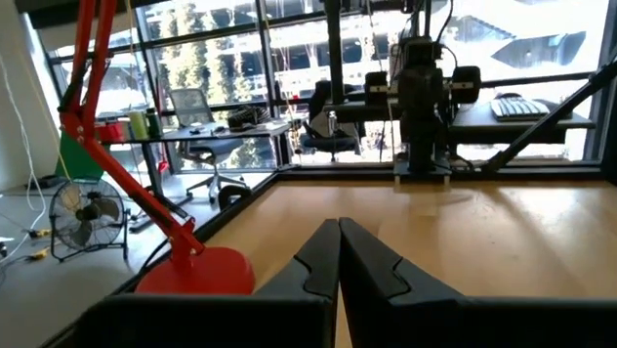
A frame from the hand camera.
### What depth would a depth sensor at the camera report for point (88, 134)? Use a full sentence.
The distance between the lens and point (88, 134) is 16.5 inches.

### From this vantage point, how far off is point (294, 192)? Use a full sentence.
Judging by eye, point (294, 192) is 30.0 inches from the camera.

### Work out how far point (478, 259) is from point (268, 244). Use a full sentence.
The distance from point (478, 259) to point (268, 244) is 12.4 inches.

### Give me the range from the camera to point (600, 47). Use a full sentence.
The depth at point (600, 47) is 108.2 inches.

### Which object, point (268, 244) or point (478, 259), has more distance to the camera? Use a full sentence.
Of point (268, 244) and point (478, 259), the camera is farther from point (268, 244).

